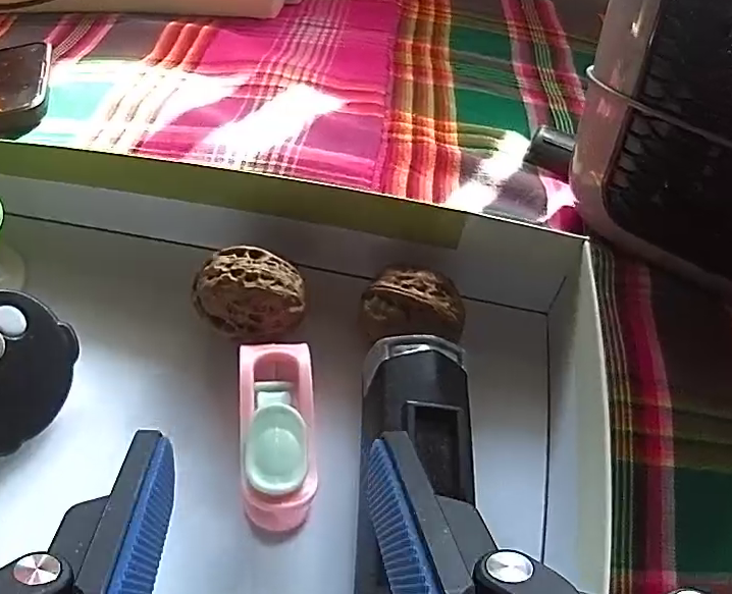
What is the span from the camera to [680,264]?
21.3 cm

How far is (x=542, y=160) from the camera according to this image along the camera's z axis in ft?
0.86

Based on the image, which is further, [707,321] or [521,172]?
[521,172]

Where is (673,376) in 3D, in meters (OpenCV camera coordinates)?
(0.106, 0.027, 0.196)

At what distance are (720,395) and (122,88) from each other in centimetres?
28.1

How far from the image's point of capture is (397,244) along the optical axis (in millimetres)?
188

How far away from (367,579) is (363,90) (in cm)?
22.3

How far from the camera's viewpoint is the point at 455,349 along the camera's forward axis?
16.5cm

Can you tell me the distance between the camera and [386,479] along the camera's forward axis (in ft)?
0.35

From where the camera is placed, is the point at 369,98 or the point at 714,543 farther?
the point at 369,98

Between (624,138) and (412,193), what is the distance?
0.08 meters

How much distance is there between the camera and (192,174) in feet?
0.59

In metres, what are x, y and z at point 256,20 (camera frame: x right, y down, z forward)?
(-0.059, -0.158, 0.331)

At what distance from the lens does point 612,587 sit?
14.7cm

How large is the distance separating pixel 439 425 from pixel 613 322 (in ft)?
0.31

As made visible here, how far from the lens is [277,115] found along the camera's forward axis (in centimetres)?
26.2

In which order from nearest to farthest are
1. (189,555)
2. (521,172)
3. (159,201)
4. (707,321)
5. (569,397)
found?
(189,555) < (569,397) < (159,201) < (707,321) < (521,172)
